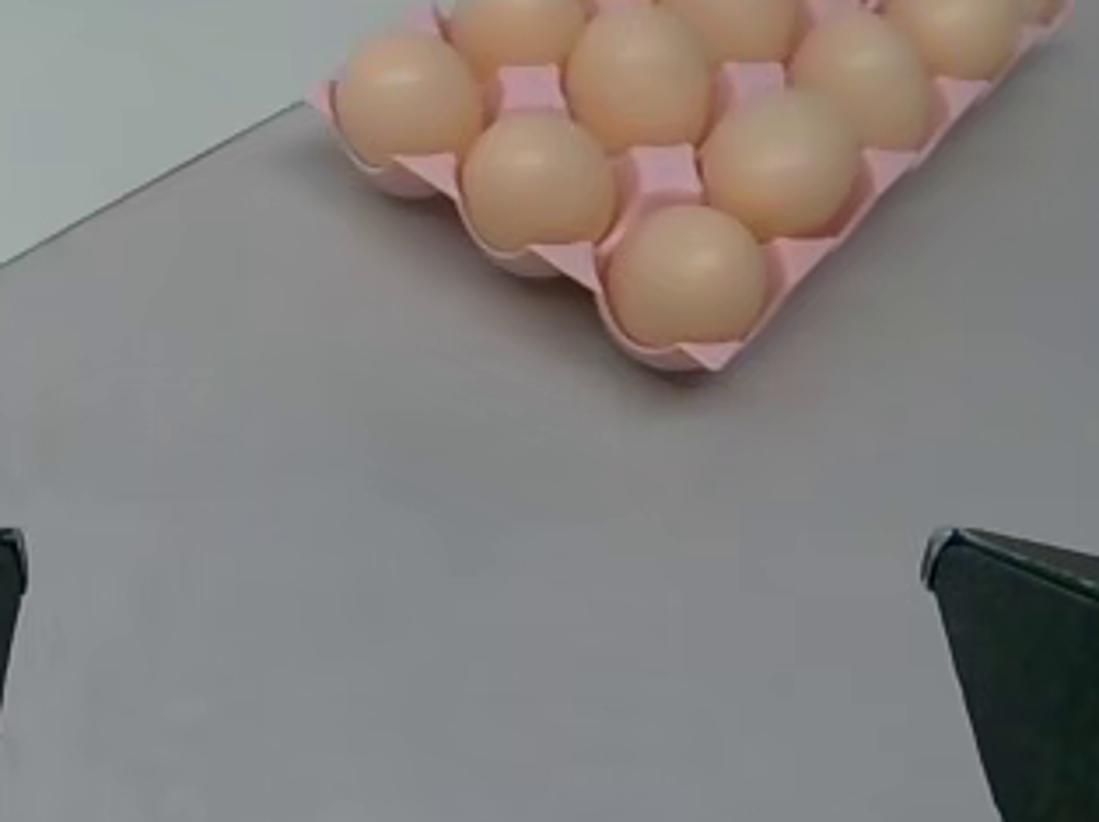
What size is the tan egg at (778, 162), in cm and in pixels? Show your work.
Real span ≈ 4.0 cm
Endpoints: (701, 162), (859, 162)
Apparent span = 859 − 701 = 158 px
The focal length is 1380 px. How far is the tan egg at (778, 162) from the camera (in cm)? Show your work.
Distance = focal length × real span / apparent span = 1380 × 4.0 / 158 = 34.9 cm
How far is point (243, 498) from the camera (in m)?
0.330
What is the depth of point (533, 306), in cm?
37.5
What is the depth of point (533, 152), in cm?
34.5
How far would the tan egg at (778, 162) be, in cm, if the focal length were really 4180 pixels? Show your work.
Distance = focal length × real span / apparent span = 4180 × 4.0 / 158 = 105.8 cm
